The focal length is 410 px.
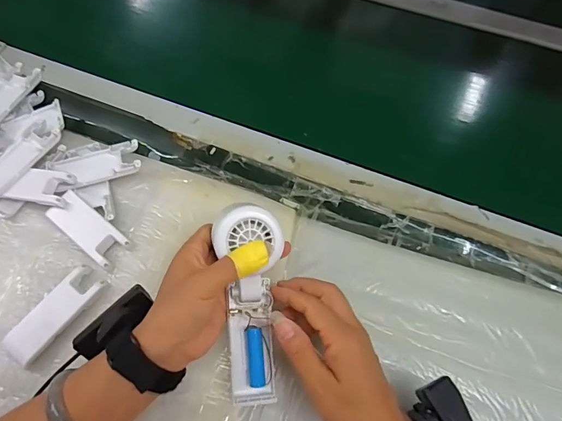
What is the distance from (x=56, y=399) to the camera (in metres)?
0.29

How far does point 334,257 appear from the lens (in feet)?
1.44

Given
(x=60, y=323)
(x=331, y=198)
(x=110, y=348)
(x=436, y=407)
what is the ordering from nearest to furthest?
(x=110, y=348), (x=436, y=407), (x=60, y=323), (x=331, y=198)

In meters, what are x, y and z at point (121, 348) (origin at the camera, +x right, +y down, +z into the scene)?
(-0.119, 0.103, 0.290)

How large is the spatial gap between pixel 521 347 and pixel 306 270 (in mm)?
217

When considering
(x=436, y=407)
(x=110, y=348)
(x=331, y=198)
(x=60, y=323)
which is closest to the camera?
(x=110, y=348)

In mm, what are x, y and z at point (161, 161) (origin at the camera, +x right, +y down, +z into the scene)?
(-145, -59, 476)

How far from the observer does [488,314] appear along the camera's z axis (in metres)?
0.43

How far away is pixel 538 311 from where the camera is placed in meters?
0.43

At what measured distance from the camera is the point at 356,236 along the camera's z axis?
0.45m

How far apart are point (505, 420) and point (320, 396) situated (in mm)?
198

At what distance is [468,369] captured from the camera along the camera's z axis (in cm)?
40.2

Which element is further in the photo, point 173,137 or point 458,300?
point 173,137

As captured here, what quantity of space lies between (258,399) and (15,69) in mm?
479

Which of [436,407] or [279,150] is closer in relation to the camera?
[436,407]

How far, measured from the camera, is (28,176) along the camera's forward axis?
0.42 m

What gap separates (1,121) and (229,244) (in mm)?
345

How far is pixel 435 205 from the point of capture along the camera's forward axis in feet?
1.57

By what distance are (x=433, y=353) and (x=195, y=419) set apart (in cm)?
23.4

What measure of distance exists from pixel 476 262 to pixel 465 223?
4.5 centimetres

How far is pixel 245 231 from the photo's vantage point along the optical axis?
0.33 meters

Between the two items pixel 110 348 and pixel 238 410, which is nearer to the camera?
pixel 110 348

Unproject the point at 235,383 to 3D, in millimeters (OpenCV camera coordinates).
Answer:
(-40, 148, 343)
